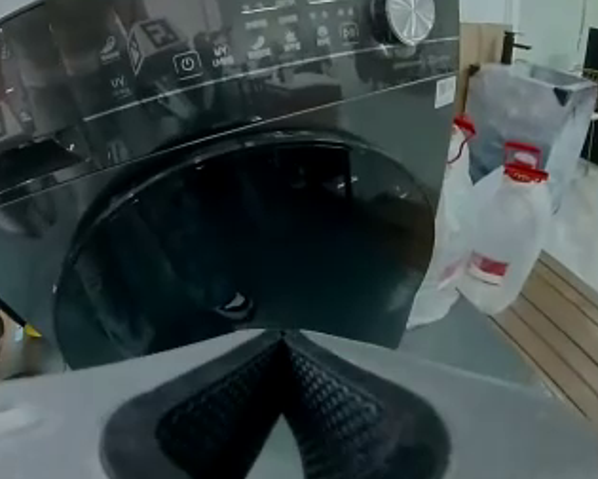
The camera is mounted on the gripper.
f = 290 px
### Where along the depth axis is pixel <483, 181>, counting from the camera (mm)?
Roughly 734 mm from the viewpoint.

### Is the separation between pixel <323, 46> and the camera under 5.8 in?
No.

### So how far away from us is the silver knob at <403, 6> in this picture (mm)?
That's 188 mm.

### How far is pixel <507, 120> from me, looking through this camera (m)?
That's 1.088 m.

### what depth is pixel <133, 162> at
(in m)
Around 0.198 m.

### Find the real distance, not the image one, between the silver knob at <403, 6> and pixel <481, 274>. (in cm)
81.7 cm or so.

